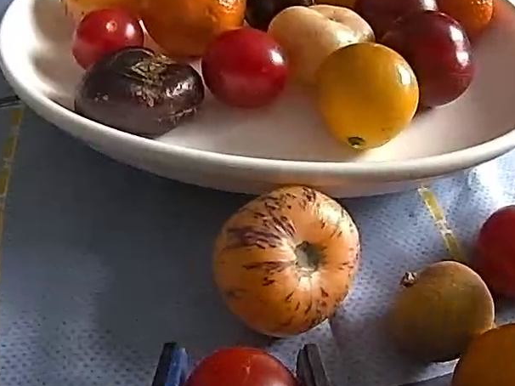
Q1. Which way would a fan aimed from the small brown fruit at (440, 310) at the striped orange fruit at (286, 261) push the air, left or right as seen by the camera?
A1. left

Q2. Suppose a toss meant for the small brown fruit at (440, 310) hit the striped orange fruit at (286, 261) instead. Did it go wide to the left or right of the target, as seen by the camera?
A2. left

